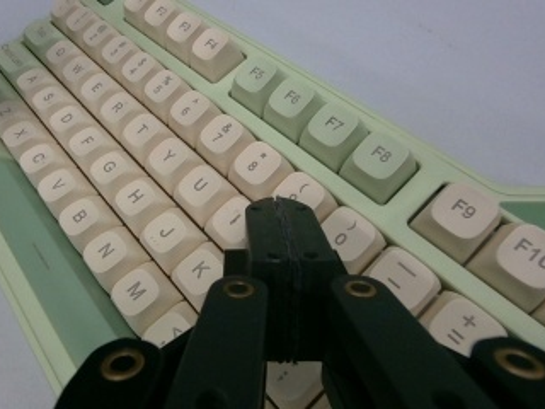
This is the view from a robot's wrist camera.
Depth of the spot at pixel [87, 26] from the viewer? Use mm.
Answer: 178 millimeters
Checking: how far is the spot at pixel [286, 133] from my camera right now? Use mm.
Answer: 137 millimeters
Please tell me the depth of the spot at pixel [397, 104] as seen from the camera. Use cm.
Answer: 17.8 centimeters
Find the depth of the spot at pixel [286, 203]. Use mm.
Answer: 107 millimeters
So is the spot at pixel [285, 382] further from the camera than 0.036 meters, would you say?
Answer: yes
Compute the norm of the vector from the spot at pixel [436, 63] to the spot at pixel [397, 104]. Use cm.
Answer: 3.4 centimeters
